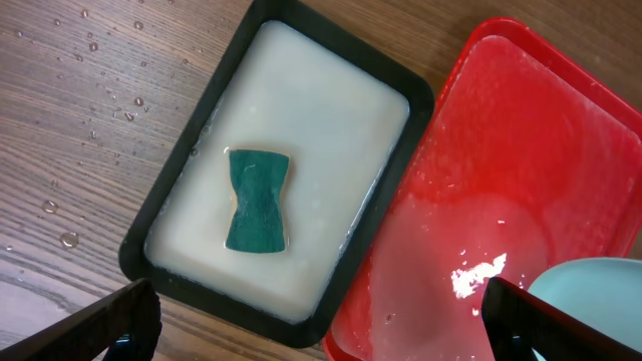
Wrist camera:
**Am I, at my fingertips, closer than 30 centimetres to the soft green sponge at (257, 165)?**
yes

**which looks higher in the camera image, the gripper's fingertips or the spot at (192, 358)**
the gripper's fingertips

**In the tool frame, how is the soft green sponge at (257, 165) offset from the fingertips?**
5.6 centimetres to the left, 4.1 centimetres down, 18.9 centimetres forward

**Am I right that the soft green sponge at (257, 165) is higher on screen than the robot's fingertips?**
yes

